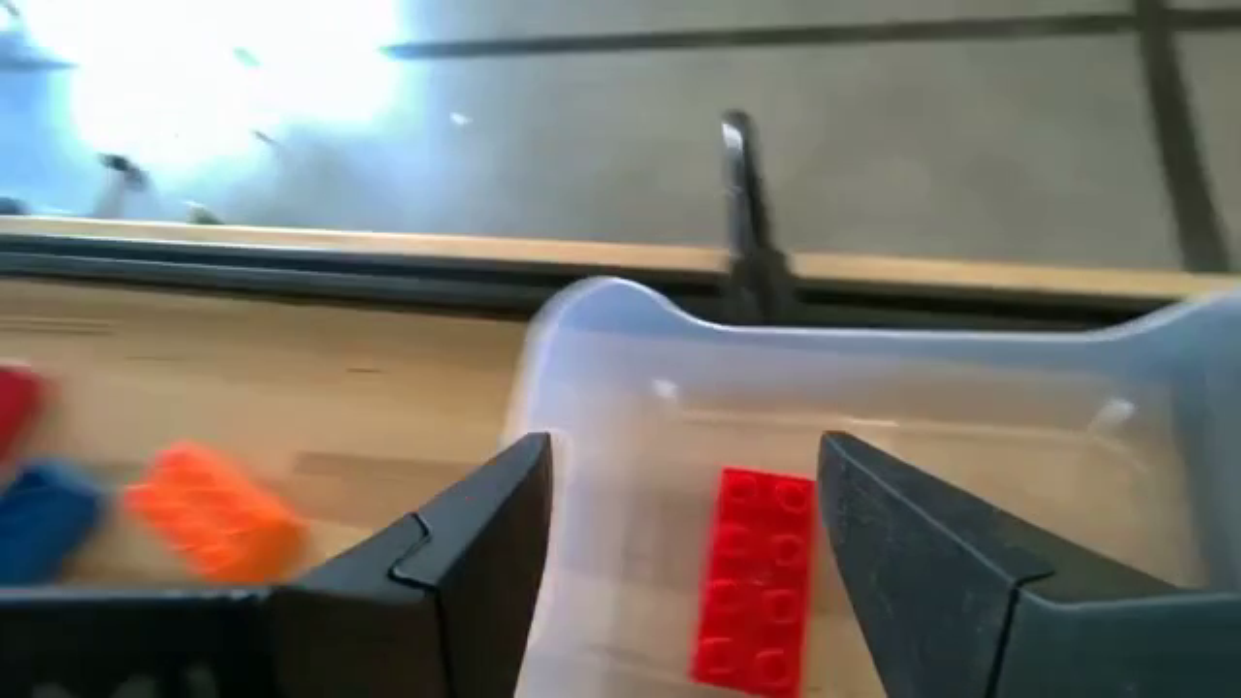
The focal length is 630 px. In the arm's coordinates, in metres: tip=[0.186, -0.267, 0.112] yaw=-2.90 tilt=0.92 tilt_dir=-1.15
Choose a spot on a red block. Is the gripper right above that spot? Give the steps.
Red block: pixel (757, 584)
Spot straight below the gripper: (739, 568)
Error right in the picture ≈ 0.005 m
Error up in the picture ≈ -0.004 m
Picture right, in the arm's axes = (cos(yaw), sin(yaw)) = (cos(-2.90), sin(-2.90)) = (-0.971, -0.239)
Picture up, in the arm's axes = (-sin(yaw), cos(yaw)) = (0.239, -0.971)
Move = error right × picture right + error up × picture up = 0.005 × (-0.971, -0.239) + (-0.004) × (0.239, -0.971) = (-0.006, 0.003) m
Goal = tip + move = (0.186, -0.267) + (-0.006, 0.003) = (0.180, -0.264) m
Distance to move = √((-0.006)² + 0.003²) = 0.007 m
Lined up (within 0.02 m)? 0.007 < 0.02, so yes
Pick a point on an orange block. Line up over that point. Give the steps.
Orange block: pixel (225, 524)
Spot straight below the gripper: (739, 568)
Error right in the picture ≈ -0.190 m
Error up in the picture ≈ 0.023 m
Picture right, in the arm's axes = (cos(yaw), sin(yaw)) = (cos(-2.90), sin(-2.90)) = (-0.971, -0.239)
Picture up, in the arm's axes = (-sin(yaw), cos(yaw)) = (0.239, -0.971)
Move = error right × picture right + error up × picture up = -0.190 × (-0.971, -0.239) + 0.023 × (0.239, -0.971) = (0.190, 0.023) m
Goal = tip + move = (0.186, -0.267) + (0.190, 0.023) = (0.376, -0.244) m
Distance to move = √(0.190² + 0.023²) = 0.191 m
Lined up before the move (within 0.02 m)? 0.191 ≥ 0.02, so no
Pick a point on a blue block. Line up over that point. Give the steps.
Blue block: pixel (53, 497)
Spot straight below the gripper: (739, 568)
Error right in the picture ≈ -0.273 m
Error up in the picture ≈ 0.037 m
Picture right, in the arm's axes = (cos(yaw), sin(yaw)) = (cos(-2.90), sin(-2.90)) = (-0.971, -0.239)
Picture up, in the arm's axes = (-sin(yaw), cos(yaw)) = (0.239, -0.971)
Move = error right × picture right + error up × picture up = -0.273 × (-0.971, -0.239) + 0.037 × (0.239, -0.971) = (0.274, 0.029) m
Goal = tip + move = (0.186, -0.267) + (0.274, 0.029) = (0.460, -0.238) m
Distance to move = √(0.274² + 0.029²) = 0.276 m
Lined up before the move (within 0.02 m)? 0.276 ≥ 0.02, so no
